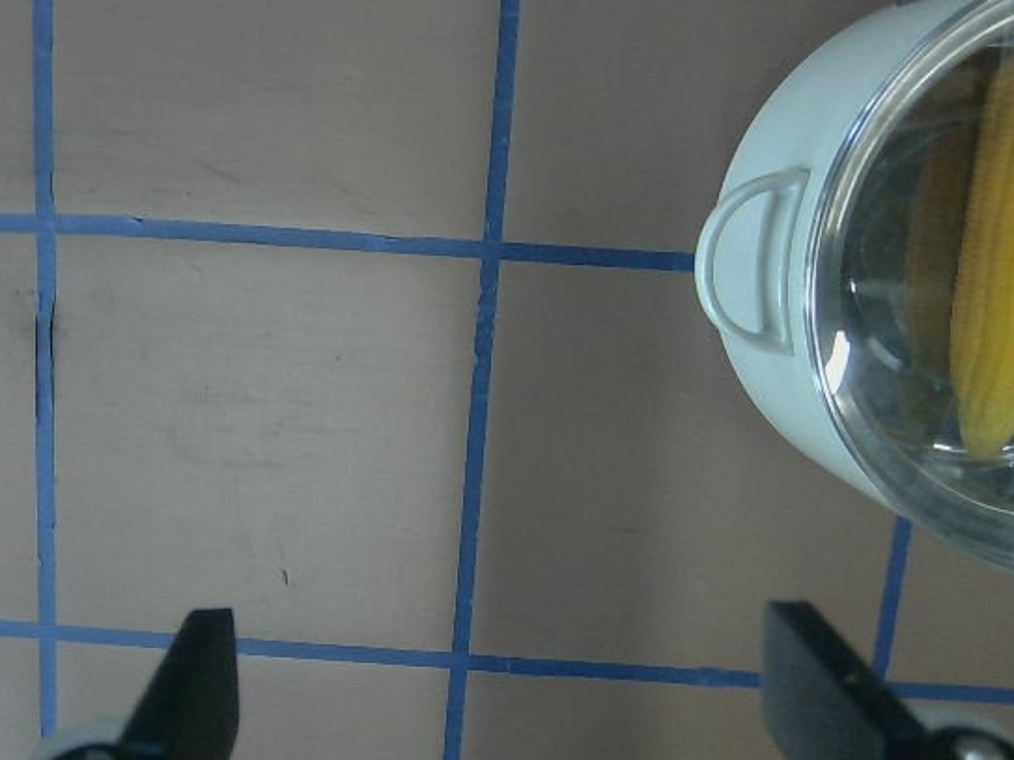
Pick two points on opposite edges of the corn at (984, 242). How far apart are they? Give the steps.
Physical span ≈ 16.1 cm
Edges: (984, 103), (984, 460)
Span in pixels = 460 − 103 = 357 px
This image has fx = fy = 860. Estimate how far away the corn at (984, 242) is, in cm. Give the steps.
Depth = focal length × physical span / span in pixels = 860 × 16.1 / 357 = 38.8 cm
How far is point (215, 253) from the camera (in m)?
0.463
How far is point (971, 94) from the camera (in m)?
0.377
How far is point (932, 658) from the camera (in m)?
0.487
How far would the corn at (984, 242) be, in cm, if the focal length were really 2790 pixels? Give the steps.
Depth = focal length × physical span / span in pixels = 2790 × 16.1 / 357 = 125.8 cm
